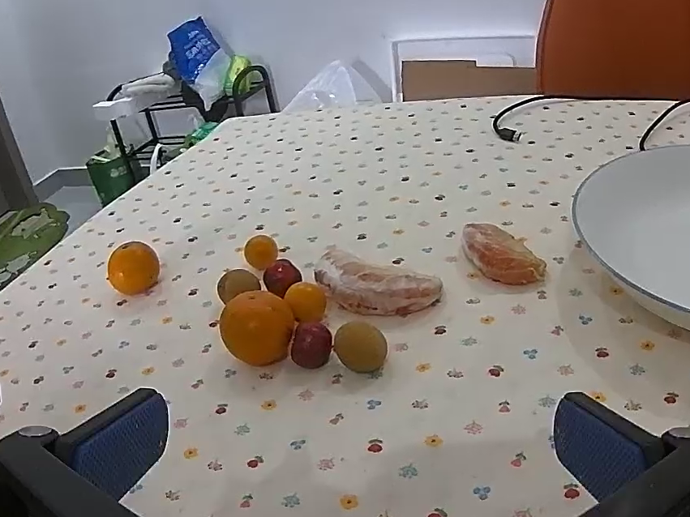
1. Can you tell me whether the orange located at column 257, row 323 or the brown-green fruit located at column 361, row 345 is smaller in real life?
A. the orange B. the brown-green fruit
B.
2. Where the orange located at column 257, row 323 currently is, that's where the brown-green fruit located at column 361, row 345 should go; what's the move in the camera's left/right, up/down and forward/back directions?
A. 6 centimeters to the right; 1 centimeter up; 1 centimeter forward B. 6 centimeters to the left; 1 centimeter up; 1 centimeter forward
B.
